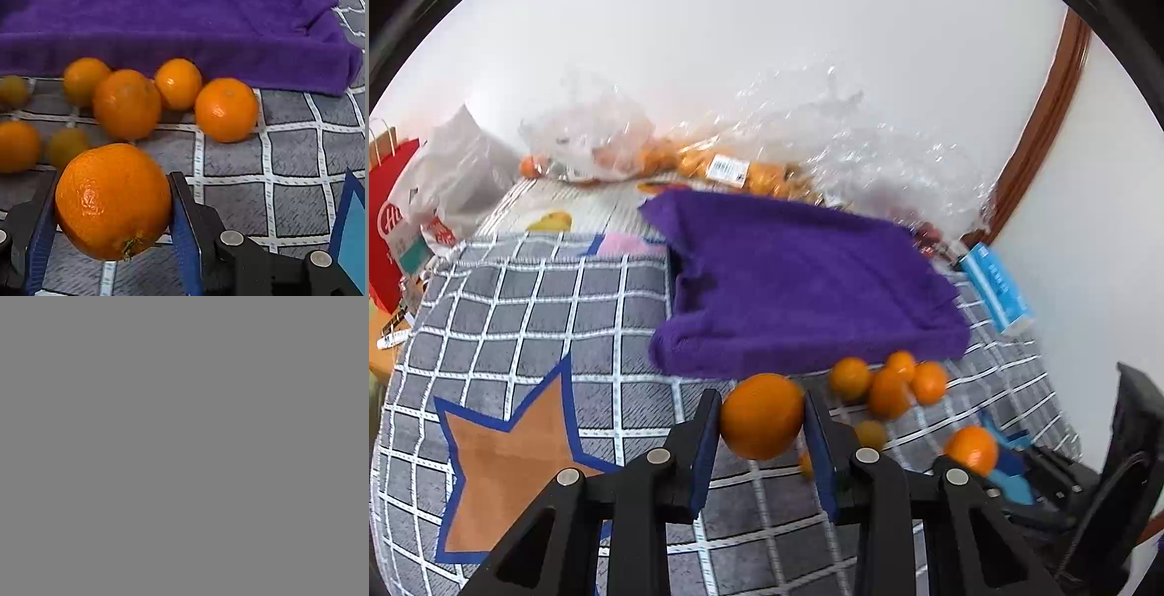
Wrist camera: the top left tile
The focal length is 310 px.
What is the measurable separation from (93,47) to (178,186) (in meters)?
0.129

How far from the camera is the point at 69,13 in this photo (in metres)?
0.247

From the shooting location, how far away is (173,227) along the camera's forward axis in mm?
104

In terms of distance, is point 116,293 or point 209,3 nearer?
point 116,293

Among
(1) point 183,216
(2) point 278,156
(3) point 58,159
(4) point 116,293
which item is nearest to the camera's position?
(1) point 183,216

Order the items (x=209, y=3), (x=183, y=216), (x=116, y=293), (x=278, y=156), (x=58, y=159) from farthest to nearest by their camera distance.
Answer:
(x=209, y=3) → (x=278, y=156) → (x=58, y=159) → (x=116, y=293) → (x=183, y=216)

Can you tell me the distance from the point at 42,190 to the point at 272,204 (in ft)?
0.415

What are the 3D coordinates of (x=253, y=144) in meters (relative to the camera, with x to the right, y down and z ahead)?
(0.045, -0.001, 0.192)

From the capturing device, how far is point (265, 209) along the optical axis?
0.170m

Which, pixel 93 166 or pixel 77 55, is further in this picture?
pixel 77 55

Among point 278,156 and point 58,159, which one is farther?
point 278,156

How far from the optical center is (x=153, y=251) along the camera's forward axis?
0.151 m

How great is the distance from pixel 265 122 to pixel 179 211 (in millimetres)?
122

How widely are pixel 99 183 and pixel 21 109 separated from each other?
0.451 ft

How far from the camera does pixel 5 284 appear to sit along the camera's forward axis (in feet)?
0.200

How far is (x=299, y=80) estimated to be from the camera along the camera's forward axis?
209 mm

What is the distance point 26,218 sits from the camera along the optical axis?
82 mm

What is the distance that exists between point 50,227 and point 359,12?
0.354 metres

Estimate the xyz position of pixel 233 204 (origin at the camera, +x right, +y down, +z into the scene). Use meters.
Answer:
(0.029, 0.032, 0.170)

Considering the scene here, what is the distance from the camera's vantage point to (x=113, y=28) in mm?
238

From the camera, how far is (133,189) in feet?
0.311

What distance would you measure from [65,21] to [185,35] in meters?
0.123

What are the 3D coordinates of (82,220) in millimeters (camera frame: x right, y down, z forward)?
(-30, 23, 90)
